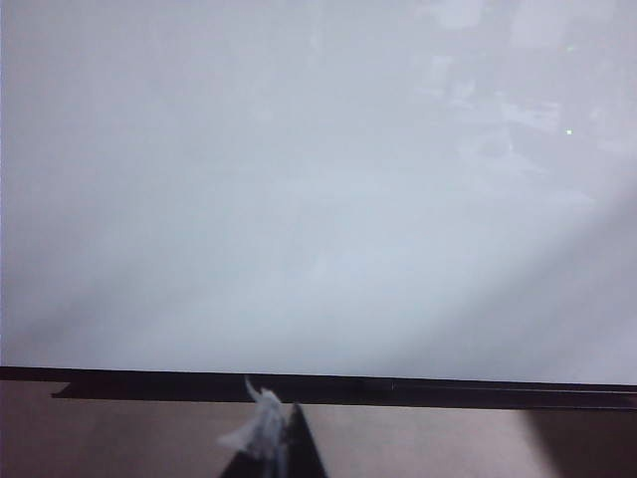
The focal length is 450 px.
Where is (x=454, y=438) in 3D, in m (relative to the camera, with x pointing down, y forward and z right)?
(0.185, 0.423, 0.119)

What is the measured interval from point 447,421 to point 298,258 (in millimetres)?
215

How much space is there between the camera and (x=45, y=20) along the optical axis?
1.188ft

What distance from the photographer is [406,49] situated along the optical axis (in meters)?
0.372

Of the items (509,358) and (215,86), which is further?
(509,358)

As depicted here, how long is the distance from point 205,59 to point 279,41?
0.063m

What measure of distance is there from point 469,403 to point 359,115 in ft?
1.022

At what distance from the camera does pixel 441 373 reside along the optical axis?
0.491 m

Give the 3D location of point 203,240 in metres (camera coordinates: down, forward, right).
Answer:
(0.000, 0.432, -0.118)

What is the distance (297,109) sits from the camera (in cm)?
39.0

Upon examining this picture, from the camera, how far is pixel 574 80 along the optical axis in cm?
38.0

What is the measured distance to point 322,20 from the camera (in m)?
0.365

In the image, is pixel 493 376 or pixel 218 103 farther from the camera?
pixel 493 376

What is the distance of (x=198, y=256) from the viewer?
437 millimetres

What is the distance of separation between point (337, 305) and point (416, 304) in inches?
3.16

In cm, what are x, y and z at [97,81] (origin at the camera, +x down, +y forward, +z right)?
(-13.3, 37.9, -19.2)

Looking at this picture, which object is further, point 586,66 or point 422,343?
point 422,343

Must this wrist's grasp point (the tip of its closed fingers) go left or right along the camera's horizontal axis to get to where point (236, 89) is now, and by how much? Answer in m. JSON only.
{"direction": "left", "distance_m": 0.067}

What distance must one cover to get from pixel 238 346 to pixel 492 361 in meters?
0.271

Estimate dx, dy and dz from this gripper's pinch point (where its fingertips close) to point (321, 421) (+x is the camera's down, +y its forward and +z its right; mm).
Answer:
(135, 337, 5)

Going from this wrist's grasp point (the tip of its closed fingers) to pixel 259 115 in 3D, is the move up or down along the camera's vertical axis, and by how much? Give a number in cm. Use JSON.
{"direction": "up", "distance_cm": 14.6}

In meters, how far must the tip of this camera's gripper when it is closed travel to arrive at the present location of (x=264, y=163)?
0.333

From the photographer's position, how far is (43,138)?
395mm

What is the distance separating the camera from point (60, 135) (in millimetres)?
394

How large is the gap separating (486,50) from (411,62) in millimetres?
60
